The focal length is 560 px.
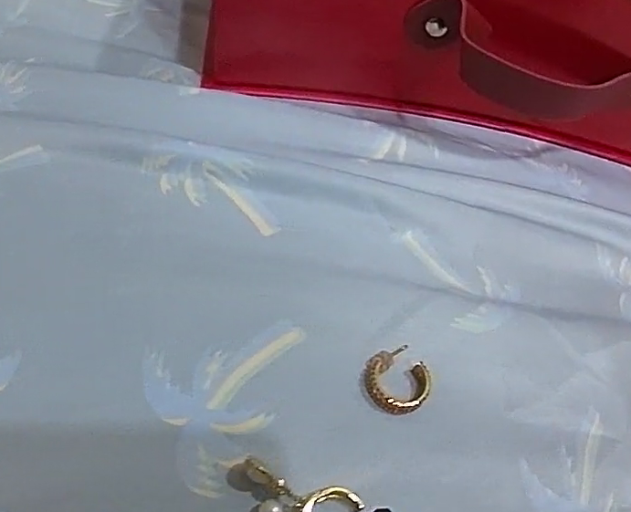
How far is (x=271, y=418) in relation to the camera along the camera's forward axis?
13.6 centimetres

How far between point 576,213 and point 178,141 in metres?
0.17

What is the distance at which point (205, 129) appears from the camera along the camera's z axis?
22.1cm

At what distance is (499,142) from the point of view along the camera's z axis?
258 millimetres

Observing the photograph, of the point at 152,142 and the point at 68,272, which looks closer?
the point at 68,272

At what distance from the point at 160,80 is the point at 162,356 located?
6.10 inches

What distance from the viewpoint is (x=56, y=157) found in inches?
7.71

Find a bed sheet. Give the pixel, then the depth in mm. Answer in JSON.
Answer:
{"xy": [97, 233], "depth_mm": 171}

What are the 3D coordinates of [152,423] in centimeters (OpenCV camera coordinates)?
(-3.9, 4.0, 12.8)

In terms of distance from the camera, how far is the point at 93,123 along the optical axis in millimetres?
214

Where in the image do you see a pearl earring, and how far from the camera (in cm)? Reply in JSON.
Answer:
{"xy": [311, 511], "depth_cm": 12.0}

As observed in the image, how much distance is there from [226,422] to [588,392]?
11.6 cm

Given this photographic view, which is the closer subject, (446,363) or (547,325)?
(446,363)

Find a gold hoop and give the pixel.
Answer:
[398, 379]

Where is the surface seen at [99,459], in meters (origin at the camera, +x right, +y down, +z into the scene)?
(-0.050, 0.047, 0.119)

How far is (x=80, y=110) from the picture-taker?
0.22 m

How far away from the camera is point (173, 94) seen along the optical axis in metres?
0.24

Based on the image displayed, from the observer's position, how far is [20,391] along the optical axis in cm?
12.7

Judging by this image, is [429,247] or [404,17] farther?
[404,17]
